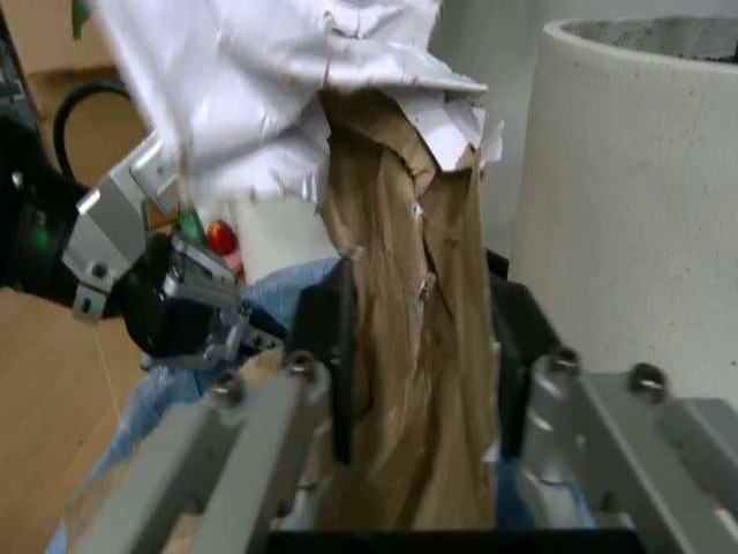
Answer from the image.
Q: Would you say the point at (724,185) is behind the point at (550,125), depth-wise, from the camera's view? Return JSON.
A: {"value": false}
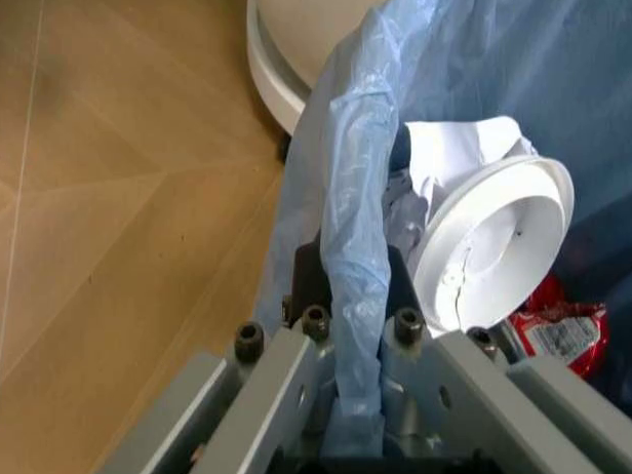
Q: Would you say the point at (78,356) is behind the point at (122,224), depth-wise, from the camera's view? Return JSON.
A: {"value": false}
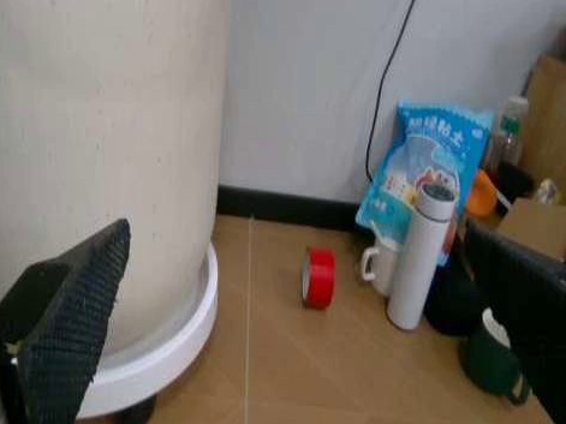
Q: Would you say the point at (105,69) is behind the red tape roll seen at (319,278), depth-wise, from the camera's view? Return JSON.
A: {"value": false}
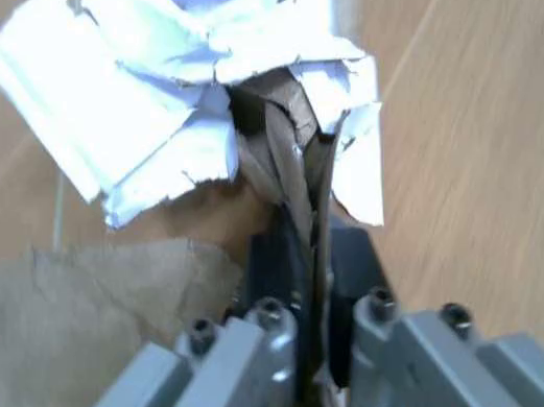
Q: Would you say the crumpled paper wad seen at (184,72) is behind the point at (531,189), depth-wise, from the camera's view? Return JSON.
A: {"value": false}
